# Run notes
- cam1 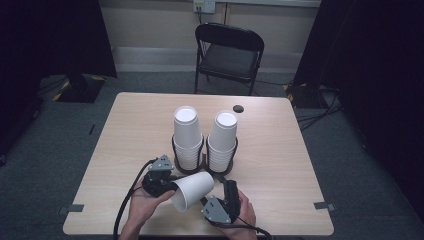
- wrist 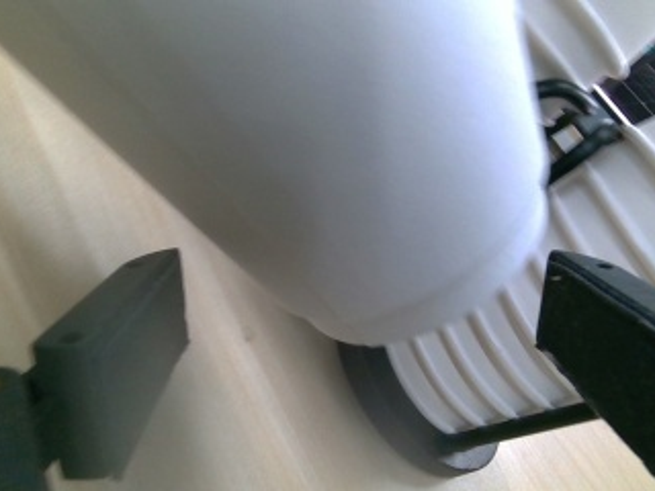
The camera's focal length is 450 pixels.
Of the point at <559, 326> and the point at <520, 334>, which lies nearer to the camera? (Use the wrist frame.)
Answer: The point at <559, 326>.
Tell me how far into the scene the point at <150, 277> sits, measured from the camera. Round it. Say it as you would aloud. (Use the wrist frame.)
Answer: Nine centimetres.
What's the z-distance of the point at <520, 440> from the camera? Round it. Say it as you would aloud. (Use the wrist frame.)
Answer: Twenty-six centimetres.
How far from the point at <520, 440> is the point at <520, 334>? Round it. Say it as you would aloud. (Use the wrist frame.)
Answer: Fourteen centimetres.
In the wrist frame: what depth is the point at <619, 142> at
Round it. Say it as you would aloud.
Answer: Fifteen centimetres.
